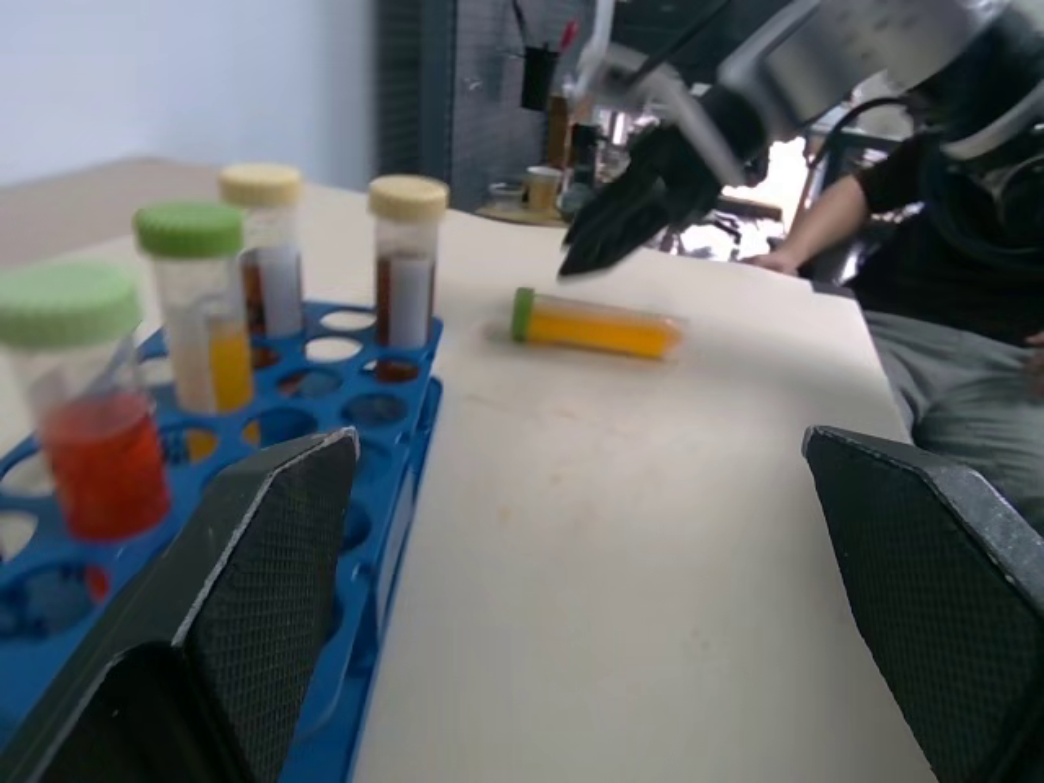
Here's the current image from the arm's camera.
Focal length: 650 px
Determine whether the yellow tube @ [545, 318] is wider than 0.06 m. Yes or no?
no
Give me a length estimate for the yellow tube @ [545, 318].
0.110 m
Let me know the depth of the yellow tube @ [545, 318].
0.417 m
